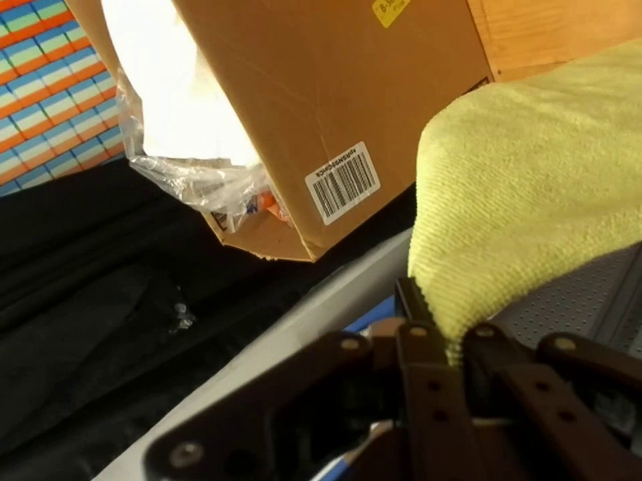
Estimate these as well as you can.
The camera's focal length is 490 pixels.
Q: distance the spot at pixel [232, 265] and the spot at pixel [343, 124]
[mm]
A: 430 mm
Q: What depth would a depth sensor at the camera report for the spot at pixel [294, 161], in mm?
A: 442 mm
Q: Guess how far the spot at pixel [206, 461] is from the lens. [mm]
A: 84 mm
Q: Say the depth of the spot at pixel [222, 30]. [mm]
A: 388 mm
